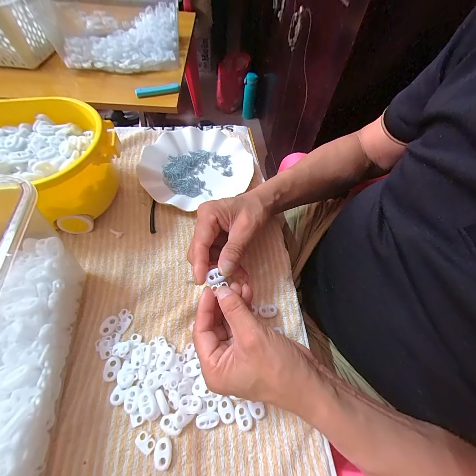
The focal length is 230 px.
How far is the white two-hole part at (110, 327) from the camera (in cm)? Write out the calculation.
Edge pixels: (118, 317), (100, 335)
Actual size ~ 2.8 cm
Size in pixels = sqrt((118 - 100)**2 + (335 - 317)**2) = 25 px
Distance from the camera = focal length * actual size / size in pixels = 230 * 2.8 / 25 = 25.8 cm
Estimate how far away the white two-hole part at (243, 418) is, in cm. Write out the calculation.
Edge pixels: (237, 404), (248, 431)
Actual size ~ 2.9 cm
Size in pixels = sqrt((248 - 237)**2 + (431 - 404)**2) = 29 px
Distance from the camera = focal length * actual size / size in pixels = 230 * 2.9 / 29 = 23.0 cm
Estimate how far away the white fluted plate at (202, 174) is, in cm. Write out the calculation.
Edge pixels: (136, 169), (254, 169)
Actual size ~ 20.2 cm
Size in pixels = 254 - 136 = 118 px
Distance from the camera = focal length * actual size / size in pixels = 230 * 20.2 / 118 = 39.4 cm
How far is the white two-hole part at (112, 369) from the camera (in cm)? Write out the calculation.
Edge pixels: (117, 356), (106, 381)
Actual size ~ 2.8 cm
Size in pixels = sqrt((117 - 106)**2 + (381 - 356)**2) = 27 px
Distance from the camera = focal length * actual size / size in pixels = 230 * 2.8 / 27 = 23.9 cm
